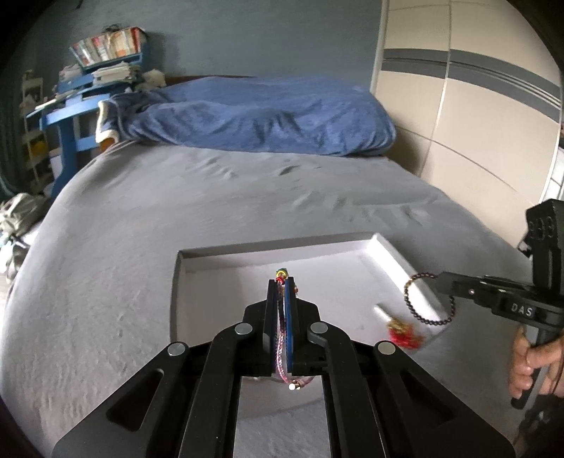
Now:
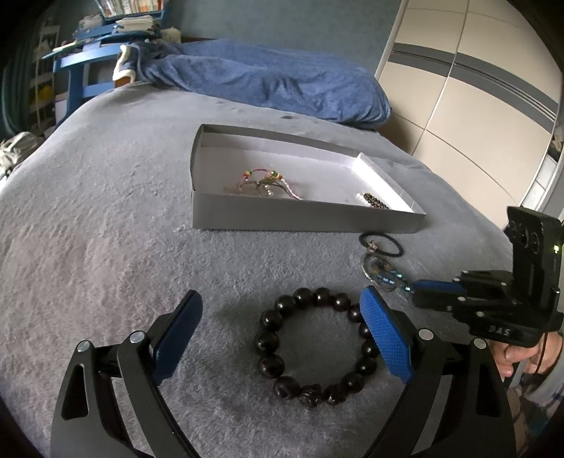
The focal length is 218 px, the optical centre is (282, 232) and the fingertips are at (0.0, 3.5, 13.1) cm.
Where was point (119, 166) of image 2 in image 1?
[104, 319]
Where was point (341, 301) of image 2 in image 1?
out of view
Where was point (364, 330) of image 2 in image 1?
out of view
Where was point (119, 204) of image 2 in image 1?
[118, 385]
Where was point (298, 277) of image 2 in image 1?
out of view
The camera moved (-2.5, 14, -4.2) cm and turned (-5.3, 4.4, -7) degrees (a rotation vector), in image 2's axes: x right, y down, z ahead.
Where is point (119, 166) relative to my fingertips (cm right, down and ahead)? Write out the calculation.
Match in image 1: (104, 319)
Lens distortion: too large to triangulate
Estimated depth ~ 20.5 cm
Right of the camera ~ -20.2 cm
Down from the camera ~ -8.3 cm
Offset = (right, down, depth) - fingertips = (-20.2, -8.3, 20.5) - (0.0, 3.5, 13.1) = (-20.2, -11.8, 7.4) cm
If I closed now, would that point be between the fingertips? no
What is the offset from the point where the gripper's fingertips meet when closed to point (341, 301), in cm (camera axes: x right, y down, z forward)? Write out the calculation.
Match in image 1: out of view, so can't triangulate
Estimated depth ~ 14.4 cm
Right of the camera ~ 4.1 cm
Down from the camera ~ 4.8 cm
Offset = (right, down, depth) - fingertips = (4.1, 4.8, 14.4) - (0.0, 3.5, 13.1) = (4.1, 1.3, 1.3) cm
If I closed now, would that point be between the fingertips? maybe
